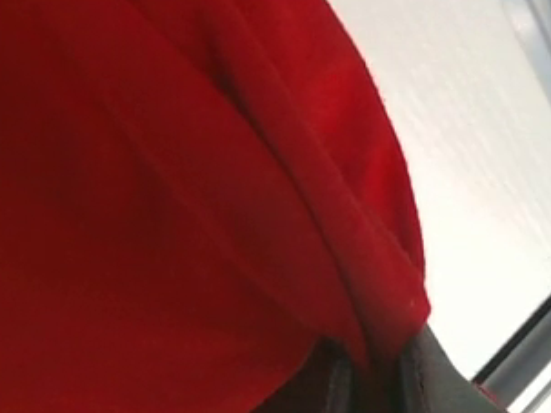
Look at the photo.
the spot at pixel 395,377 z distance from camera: 11.8 cm.
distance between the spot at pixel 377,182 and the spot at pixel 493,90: 7.5 cm.
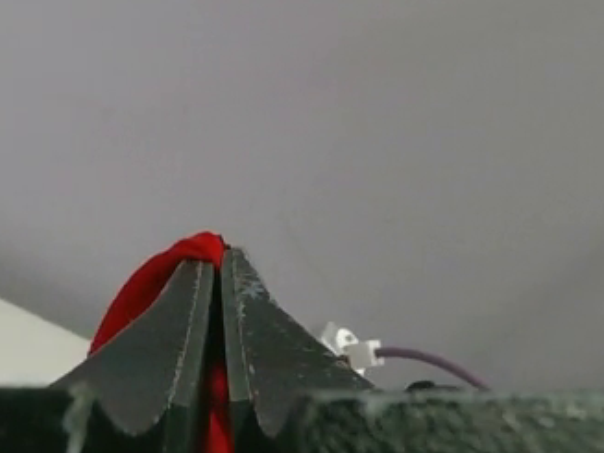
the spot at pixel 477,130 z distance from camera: 78.8 cm.
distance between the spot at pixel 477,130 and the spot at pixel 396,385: 35.5 cm.
